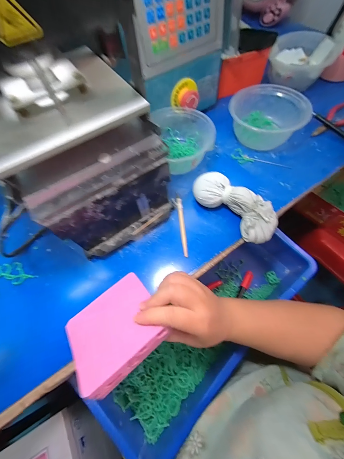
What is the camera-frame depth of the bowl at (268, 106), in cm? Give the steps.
Edges: (229, 112), (313, 112)
Physical span across the view ≈ 16.1 cm
Span in pixels = 313 - 229 = 84 px
Focal length ≈ 190 px
Distance = focal length * physical span / span in pixels = 190 * 16.1 / 84 = 36.4 cm
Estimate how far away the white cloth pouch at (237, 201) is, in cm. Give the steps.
Edges: (198, 176), (272, 237)
Physical span across the view ≈ 15.0 cm
Span in pixels = sqrt((272 - 198)^2 + (237 - 176)^2) = 96 px
Distance = focal length * physical span / span in pixels = 190 * 15.0 / 96 = 29.7 cm
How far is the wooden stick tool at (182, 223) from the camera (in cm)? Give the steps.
Edges: (177, 197), (187, 257)
Physical span across the view ≈ 10.1 cm
Span in pixels = sqrt((187 - 177)^2 + (257 - 197)^2) = 61 px
Distance = focal length * physical span / span in pixels = 190 * 10.1 / 61 = 31.5 cm
